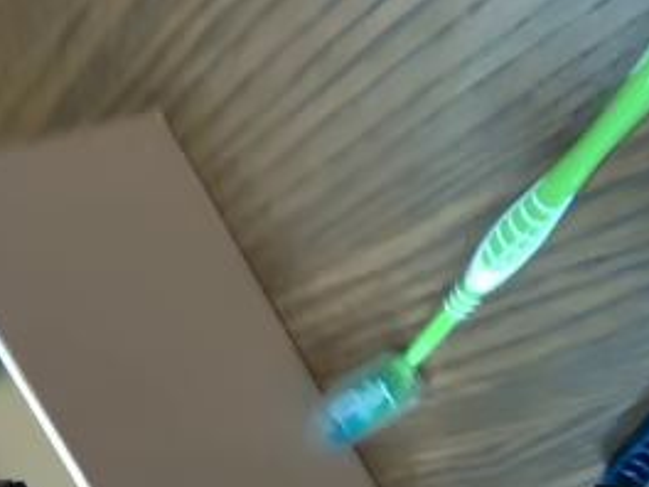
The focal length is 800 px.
Query: quick q: point x=615, y=38 under 47 cm from the cam?
Result: Yes
Query: Need depth of point x=60, y=279 from the camera. No need to be exact. Tell me briefly.
Result: Seen from the camera, point x=60, y=279 lies at a depth of 20 cm.
Query: What distance is point x=229, y=57 from the camera at? No need to be exact. Tell me briefly.
Result: Looking through the camera, point x=229, y=57 is about 25 cm away.
Query: How much further away from here is point x=55, y=52 than point x=546, y=79? No need to be exact. Tell me briefly.
Result: Seen from the camera, point x=55, y=52 lies further off than point x=546, y=79 by about 6 cm.
Query: Camera distance of point x=507, y=50? No need to be exact. Tell me briefly.
Result: The z-distance from the camera to point x=507, y=50 is 22 cm.
Query: I need to know: is point x=293, y=15 over 50 cm from the camera?
Result: No
Query: distance point x=60, y=279 and point x=293, y=15
No need to be exact. Tell me briefly.
Result: Straight-line distance, point x=60, y=279 to point x=293, y=15: 10 cm.
